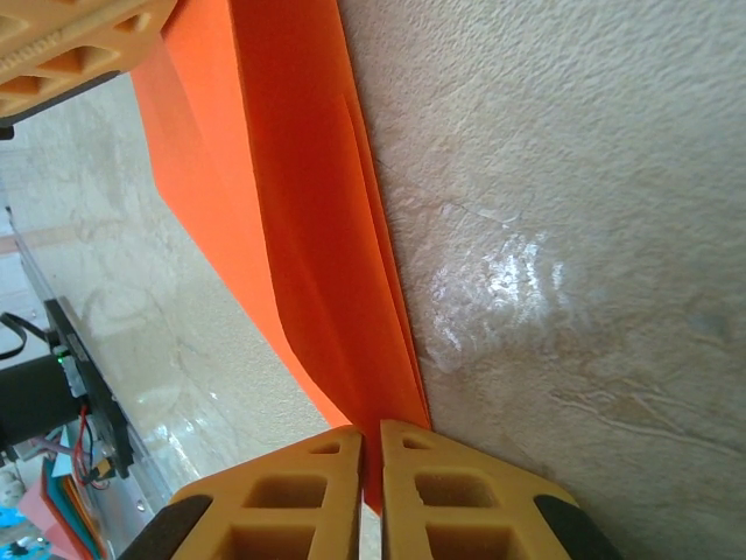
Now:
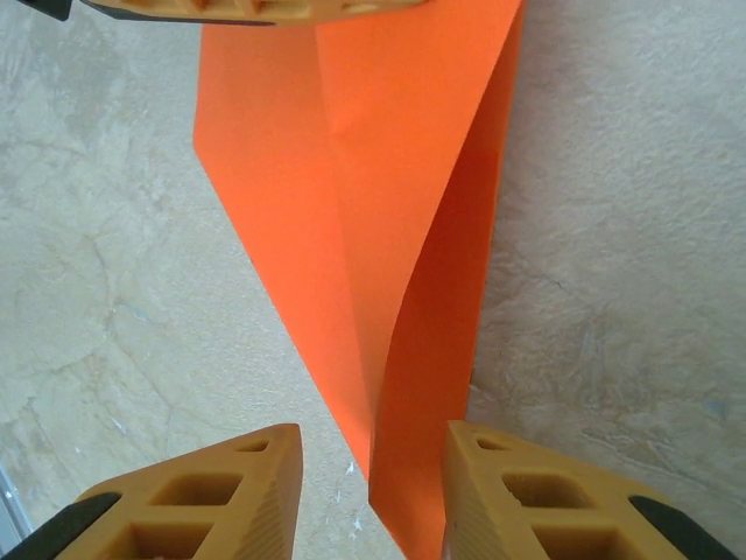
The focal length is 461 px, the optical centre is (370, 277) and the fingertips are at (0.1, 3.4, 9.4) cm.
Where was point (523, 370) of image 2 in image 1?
[465, 327]
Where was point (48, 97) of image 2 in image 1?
[94, 182]
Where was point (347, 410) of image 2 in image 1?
[328, 408]
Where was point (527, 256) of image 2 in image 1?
[421, 182]
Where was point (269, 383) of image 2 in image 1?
[280, 393]
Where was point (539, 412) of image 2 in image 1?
[497, 378]
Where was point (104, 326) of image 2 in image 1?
[179, 365]
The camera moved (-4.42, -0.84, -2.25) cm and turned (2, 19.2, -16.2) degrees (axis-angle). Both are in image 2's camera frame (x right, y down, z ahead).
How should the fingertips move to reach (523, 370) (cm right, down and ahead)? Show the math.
Match in image 1: (465, 327)
Lens distortion: small
Without the rotation = (465, 327) rotated by (-2, -19.2, 16.2) degrees = (291, 346)
Parallax in x = 291 - 523 = -232 px
Pixels from centre = 291 - 370 = -79 px
Depth = (focal length * move right - pixels from centre * move ahead) / parallax = (461 * (-4.42) - (-79) * (-2.25)) / (-232) = (-2037.62 - 177.75) / (-232) = -2215.37 / (-232) = 9.5 cm
Right of the camera = (x - centre x) * depth / focal length = (523 - 370) * 9.5 / 461 = 3.2 cm
Down from the camera = (y - centre y) * depth / focal length = (370 - 277) * 9.5 / 461 = 1.9 cm
From the fingertips = (right, down, depth) - fingertips = (3.2, 1.9, 9.5) - (0.1, 3.4, 9.4) = (3.1, -1.5, 0.1) cm
Is that point where the fingertips would close? maybe
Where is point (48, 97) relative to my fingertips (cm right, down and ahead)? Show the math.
Match in image 1: (94, 182)
Lens distortion: small
Without the rotation = (94, 182) rotated by (-2, -19.2, 16.2) degrees = (-119, 51)
Parallax in x = -119 - 48 = -167 px
Pixels from centre = -119 - 370 = -489 px
Depth = (focal length * move right - pixels from centre * move ahead) / parallax = (461 * (-4.42) - (-489) * (-2.25)) / (-167) = (-2037.62 - 1100.25) / (-167) = -3137.87 / (-167) = 18.8 cm
Right of the camera: about -13.3 cm
Down from the camera: about -7.4 cm
From the fingertips = (right, down, depth) - fingertips = (-13.3, -7.4, 18.8) - (0.1, 3.4, 9.4) = (-13.4, -10.8, 9.4) cm
Is that point where the fingertips would close? no
